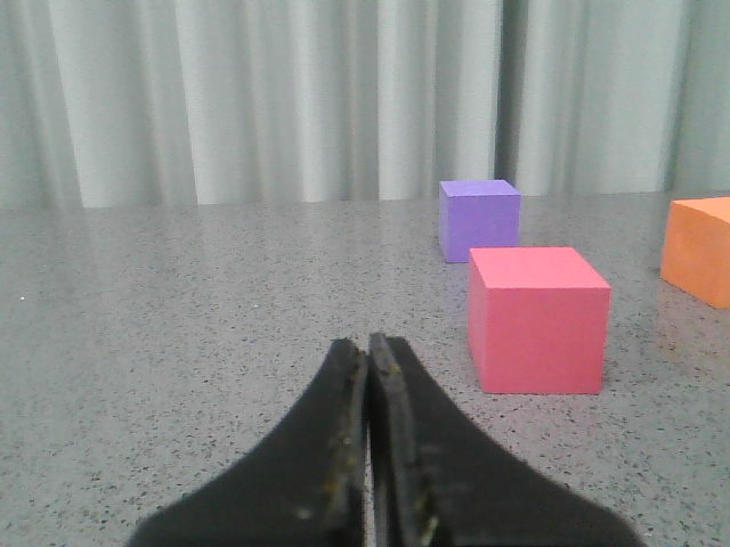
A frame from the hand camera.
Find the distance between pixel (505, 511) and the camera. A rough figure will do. about 6 cm
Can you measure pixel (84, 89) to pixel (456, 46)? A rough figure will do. about 44 cm
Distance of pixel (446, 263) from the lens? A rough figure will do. about 48 cm
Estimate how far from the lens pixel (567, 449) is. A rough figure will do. about 25 cm
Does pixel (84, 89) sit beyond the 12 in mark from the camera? yep
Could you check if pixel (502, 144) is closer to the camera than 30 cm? nope
